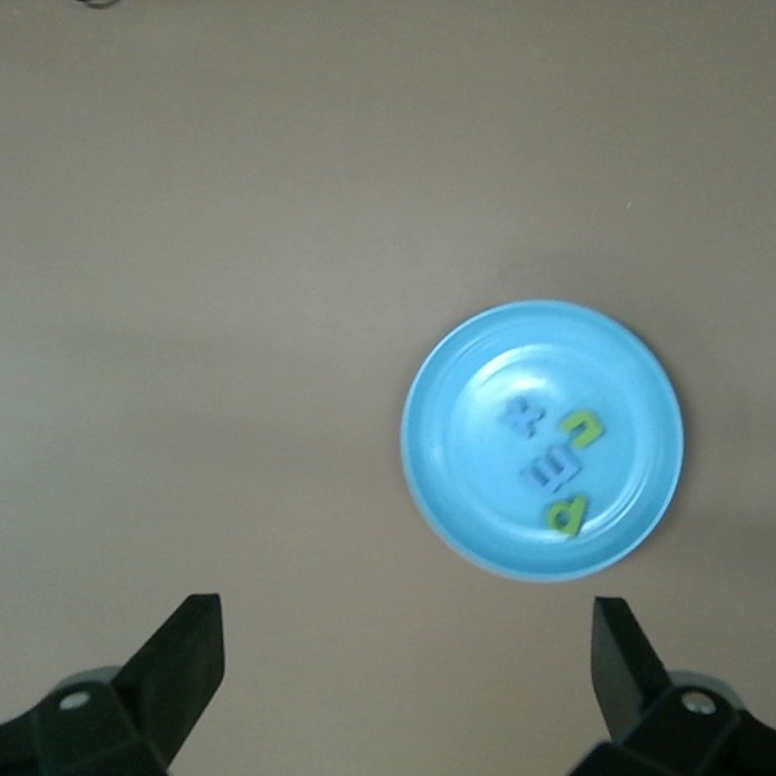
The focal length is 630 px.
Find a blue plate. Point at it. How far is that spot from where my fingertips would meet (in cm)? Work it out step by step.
Where the fingertips would meet: at (407, 631), depth ≈ 16.4 cm
Blue plate: at (544, 419), depth ≈ 46.3 cm
Ahead = object depth - fingertip depth = 46.3 - 16.4 = 29.9 cm
Right of the fingertips ≈ 8.2 cm
Down from the fingertips ≈ -4.4 cm
Total distance = √(ahead² + right² + down²) = √(29.9² + 8.2² + (-4.4)²) = 31.3 cm
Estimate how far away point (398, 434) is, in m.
0.503
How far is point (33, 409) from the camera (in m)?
0.606
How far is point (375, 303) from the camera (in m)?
0.502
